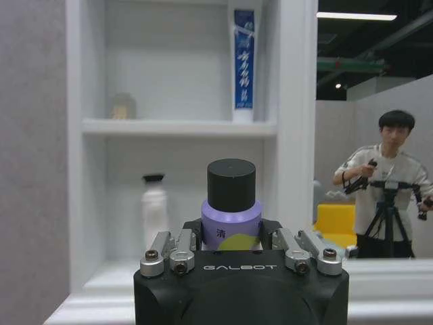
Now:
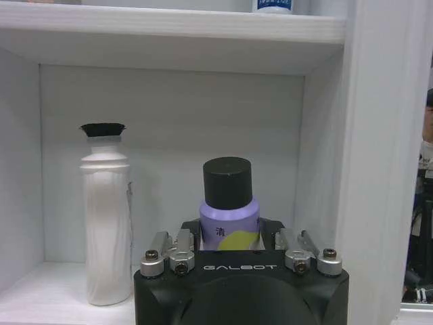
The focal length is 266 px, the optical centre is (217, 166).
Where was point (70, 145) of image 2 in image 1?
[124, 185]
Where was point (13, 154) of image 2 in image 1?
[96, 193]
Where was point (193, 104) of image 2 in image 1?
[199, 158]
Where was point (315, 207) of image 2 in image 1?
[269, 217]
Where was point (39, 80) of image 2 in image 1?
[105, 147]
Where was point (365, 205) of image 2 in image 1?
[286, 216]
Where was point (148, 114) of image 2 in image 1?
[172, 165]
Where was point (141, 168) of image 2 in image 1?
[167, 198]
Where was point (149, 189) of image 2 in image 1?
[173, 210]
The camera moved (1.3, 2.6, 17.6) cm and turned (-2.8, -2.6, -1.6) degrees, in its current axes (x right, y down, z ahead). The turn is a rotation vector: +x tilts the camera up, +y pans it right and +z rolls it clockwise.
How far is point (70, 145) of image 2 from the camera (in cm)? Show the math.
Same point in image 1: (124, 185)
Lens distortion: small
Corrected for the turn = (124, 185) rotated by (2.8, 2.6, 1.6) degrees = (137, 169)
Disparity in x = 137 - 70 = 67 px
Pixels from centre = 137 - 217 = -80 px
Depth = (focal length × move right - pixels from centre × move ahead) / disparity = (266 × 1.3 - (-80) × 17.6) / 67 = (345.8 - (-1408)) / 67 = 1753.8 / 67 = 26.2 cm
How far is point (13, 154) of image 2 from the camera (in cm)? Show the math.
Same point in image 1: (96, 193)
Lens distortion: small
Corrected for the turn = (96, 193) rotated by (2.8, 2.6, 1.6) degrees = (110, 176)
Disparity in x = 110 - 13 = 97 px
Pixels from centre = 110 - 217 = -107 px
Depth = (focal length × move right - pixels from centre × move ahead) / disparity = (266 × 1.3 - (-107) × 17.6) / 97 = (345.8 - (-1883.2)) / 97 = 2229 / 97 = 23.0 cm
